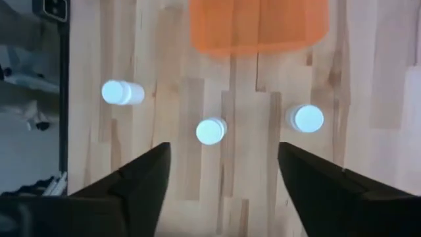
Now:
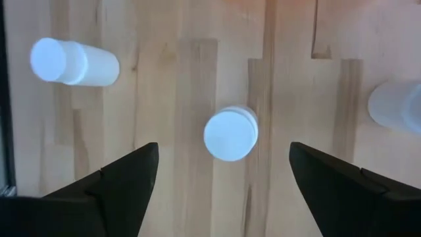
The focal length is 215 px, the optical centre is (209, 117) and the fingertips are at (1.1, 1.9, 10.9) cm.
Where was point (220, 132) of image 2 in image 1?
[205, 131]
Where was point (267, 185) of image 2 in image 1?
[233, 162]
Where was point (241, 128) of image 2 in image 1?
[216, 129]
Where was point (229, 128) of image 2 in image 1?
[209, 128]
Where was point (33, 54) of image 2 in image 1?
[103, 89]
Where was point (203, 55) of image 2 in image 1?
[195, 88]
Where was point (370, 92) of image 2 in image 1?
[286, 110]
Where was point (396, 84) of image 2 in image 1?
[297, 105]
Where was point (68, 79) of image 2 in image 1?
[121, 102]
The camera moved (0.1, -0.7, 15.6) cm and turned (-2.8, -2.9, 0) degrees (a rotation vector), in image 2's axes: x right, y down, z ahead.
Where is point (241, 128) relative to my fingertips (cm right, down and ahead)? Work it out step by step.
Match in image 1: (216, 129)
Lens distortion: small, but the point shifts too little to triangulate reliably
Estimated depth ≈ 14.8 cm
Right of the camera = (x − centre x) × depth / focal length = (241 − 209) × 14.8 / 215 = 2.2 cm
Down from the camera = (y − centre y) × depth / focal length = (128 − 117) × 14.8 / 215 = 0.8 cm
Offset = (right, down, depth) − fingertips = (2.2, 0.8, 14.8) − (1.1, 1.9, 10.9) = (1.1, -1.1, 3.9) cm
Between the fingers? no
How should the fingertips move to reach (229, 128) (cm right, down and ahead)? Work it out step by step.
Match in image 1: (209, 128)
Lens distortion: small, but the point shifts too little to triangulate reliably
Estimated depth ≈ 14.9 cm
Right of the camera = (x − centre x) × depth / focal length = (229 − 209) × 14.9 / 215 = 1.4 cm
Down from the camera = (y − centre y) × depth / focal length = (128 − 117) × 14.9 / 215 = 0.8 cm
Offset = (right, down, depth) − fingertips = (1.4, 0.8, 14.9) − (1.1, 1.9, 10.9) = (0.3, -1.1, 4.0) cm
Between the fingers? no
